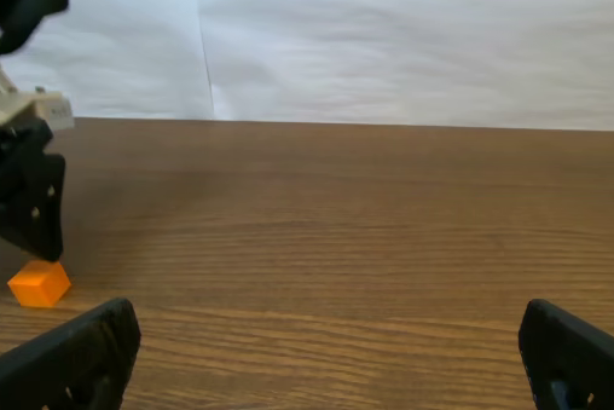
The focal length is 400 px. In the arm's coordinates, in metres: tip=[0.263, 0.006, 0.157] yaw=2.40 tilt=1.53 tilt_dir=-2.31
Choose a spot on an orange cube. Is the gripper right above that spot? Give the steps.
Orange cube: pixel (41, 283)
Where the gripper would land: below the image
Offset right in the image ≈ -0.228 m
Offset up in the image ≈ 0.154 m
Image right, in the arm's axes = (cos(yaw), sin(yaw)) = (cos(2.40), sin(2.40)) = (-0.737, 0.675)
Image up, in the arm's axes = (-sin(yaw), cos(yaw)) = (-0.675, -0.737)
Move = offset right × image right + offset up × image up = -0.228 × (-0.737, 0.675) + 0.154 × (-0.675, -0.737) = (0.064, -0.267) m
Goal = tip + move = (0.263, 0.006) + (0.064, -0.267) = (0.327, -0.261) m
Distance to move = √(0.064² + (-0.267)²) = 0.275 m
Lined up (within 0.02 m)? 0.275 ≥ 0.02, so no
